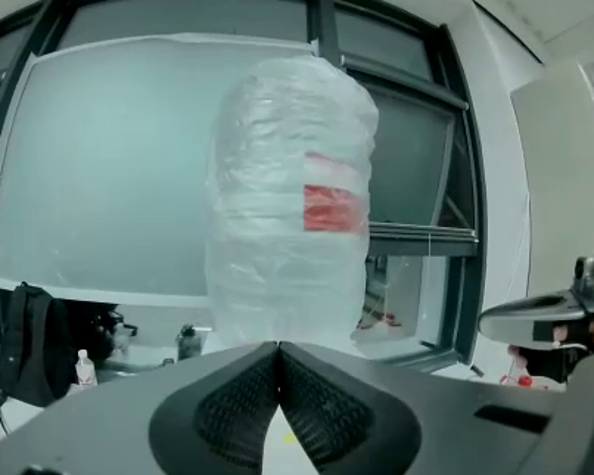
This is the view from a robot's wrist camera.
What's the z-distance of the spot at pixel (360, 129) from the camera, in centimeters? 29.1 cm
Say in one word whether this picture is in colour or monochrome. Colour
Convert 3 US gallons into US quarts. 3 US gallons is equal to 12 US quarts.
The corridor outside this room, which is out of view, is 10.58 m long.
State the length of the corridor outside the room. The corridor is 10.58 m long.
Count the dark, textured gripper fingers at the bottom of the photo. Two fingers
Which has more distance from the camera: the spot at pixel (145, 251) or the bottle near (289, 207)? the spot at pixel (145, 251)
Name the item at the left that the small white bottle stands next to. A black backpack
